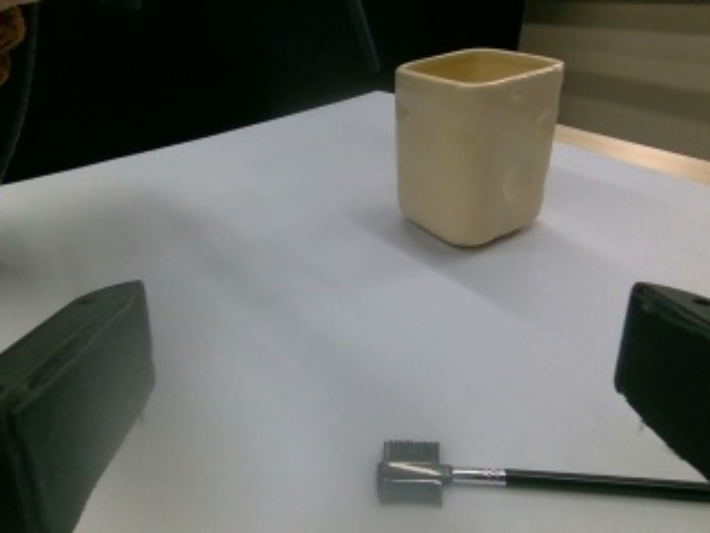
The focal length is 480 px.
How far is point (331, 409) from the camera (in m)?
0.225
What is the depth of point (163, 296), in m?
0.313
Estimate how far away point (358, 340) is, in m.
0.262
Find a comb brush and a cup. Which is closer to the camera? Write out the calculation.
Comb brush: pixel (535, 478), depth ≈ 18.4 cm
Cup: pixel (475, 141), depth ≈ 27.8 cm
Comparison: 18.4 < 27.8
Closer: comb brush
